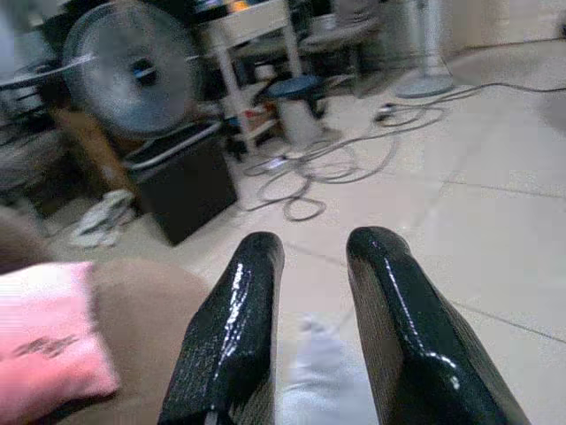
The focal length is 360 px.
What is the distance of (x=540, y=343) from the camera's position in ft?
2.514

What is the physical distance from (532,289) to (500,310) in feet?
0.332

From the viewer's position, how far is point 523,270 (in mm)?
912

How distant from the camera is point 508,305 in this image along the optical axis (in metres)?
0.849

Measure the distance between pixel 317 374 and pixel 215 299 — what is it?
431mm

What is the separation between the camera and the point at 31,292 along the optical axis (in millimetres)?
487

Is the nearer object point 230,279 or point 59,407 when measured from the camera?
point 230,279

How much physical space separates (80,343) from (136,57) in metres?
1.088

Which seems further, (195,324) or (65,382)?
(65,382)

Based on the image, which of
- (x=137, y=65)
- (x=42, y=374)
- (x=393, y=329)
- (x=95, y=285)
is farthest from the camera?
(x=137, y=65)

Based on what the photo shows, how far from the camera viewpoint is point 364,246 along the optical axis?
86 mm

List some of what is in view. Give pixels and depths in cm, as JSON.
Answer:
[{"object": "big fan", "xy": [133, 66], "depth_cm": 124.6}]

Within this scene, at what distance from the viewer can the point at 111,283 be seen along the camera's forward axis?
2.149 ft

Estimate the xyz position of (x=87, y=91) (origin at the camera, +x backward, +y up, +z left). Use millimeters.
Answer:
(-1218, 400, 657)

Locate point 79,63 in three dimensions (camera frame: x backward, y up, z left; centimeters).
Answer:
(-119.2, 48.4, 66.8)

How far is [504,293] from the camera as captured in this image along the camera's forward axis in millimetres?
875

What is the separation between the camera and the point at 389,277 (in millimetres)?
72

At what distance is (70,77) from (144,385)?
3.705ft
